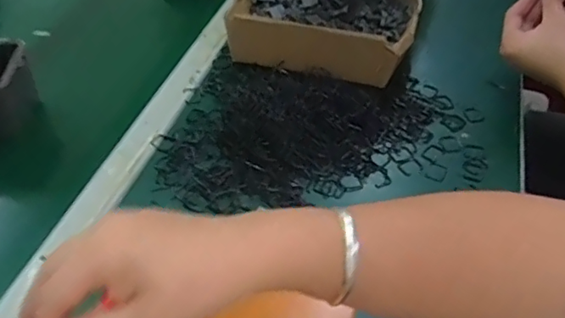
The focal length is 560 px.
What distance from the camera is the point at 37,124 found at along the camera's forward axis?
68.3 centimetres

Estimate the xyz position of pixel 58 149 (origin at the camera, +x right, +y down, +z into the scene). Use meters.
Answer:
(-0.291, -0.012, 0.730)

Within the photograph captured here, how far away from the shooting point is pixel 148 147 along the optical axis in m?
0.620

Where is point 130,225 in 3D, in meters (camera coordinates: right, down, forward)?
(-0.083, 0.036, 0.308)

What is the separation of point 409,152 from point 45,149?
44.1cm

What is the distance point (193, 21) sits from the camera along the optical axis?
1017mm

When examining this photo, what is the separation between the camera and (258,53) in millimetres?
707

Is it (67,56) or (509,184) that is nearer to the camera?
(509,184)

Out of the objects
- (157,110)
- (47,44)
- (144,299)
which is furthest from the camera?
(47,44)

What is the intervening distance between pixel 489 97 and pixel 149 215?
1.634 ft

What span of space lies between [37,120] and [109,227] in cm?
44.0

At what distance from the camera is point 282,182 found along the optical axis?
1.917 ft

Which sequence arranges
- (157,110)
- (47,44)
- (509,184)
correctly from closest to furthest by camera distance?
(509,184), (157,110), (47,44)

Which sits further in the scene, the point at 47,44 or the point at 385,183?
the point at 47,44

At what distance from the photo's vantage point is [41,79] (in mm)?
1073

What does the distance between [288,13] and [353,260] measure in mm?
489

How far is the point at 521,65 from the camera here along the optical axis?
0.633 metres

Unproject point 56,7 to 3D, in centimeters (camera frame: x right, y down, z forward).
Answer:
(-44.3, -29.7, 110.7)

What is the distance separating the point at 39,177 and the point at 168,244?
17.94 inches

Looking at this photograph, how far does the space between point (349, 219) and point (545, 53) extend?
0.396 meters

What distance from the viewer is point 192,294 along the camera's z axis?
0.965 feet

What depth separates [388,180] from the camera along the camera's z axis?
592 mm

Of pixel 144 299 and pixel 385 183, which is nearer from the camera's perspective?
pixel 144 299
